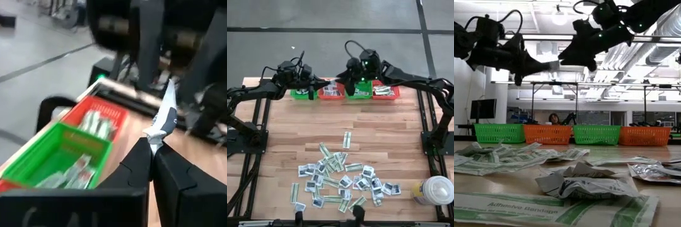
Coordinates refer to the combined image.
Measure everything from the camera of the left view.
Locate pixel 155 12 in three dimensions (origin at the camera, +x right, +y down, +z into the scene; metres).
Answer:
(0.032, -0.076, 0.151)

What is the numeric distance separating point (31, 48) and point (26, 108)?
1.76 m

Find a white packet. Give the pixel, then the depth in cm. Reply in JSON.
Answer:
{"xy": [165, 117], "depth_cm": 9.9}

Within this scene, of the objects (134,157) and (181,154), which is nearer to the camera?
(134,157)

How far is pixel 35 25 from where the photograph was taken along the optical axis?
4.62 metres

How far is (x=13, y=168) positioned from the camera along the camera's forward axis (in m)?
0.28

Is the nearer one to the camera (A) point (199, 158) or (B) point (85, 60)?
(A) point (199, 158)

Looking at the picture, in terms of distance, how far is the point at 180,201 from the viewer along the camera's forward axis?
0.06 m

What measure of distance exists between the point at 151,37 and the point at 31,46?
12.179 feet

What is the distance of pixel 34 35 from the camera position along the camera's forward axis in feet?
13.10

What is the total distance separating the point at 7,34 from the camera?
3.57 m

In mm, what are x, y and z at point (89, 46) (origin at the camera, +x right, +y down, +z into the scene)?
(-506, -1471, 4555)

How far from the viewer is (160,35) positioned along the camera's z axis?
0.491ft

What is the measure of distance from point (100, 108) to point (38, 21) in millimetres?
5192

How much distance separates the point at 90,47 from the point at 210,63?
459.3 centimetres

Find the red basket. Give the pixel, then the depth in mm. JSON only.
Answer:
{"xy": [98, 117], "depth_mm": 473}

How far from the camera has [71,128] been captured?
387mm

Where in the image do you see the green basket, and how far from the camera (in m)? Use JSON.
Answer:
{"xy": [60, 157], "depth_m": 0.389}

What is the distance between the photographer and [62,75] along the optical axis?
2849 mm

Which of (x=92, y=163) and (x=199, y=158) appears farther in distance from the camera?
(x=199, y=158)
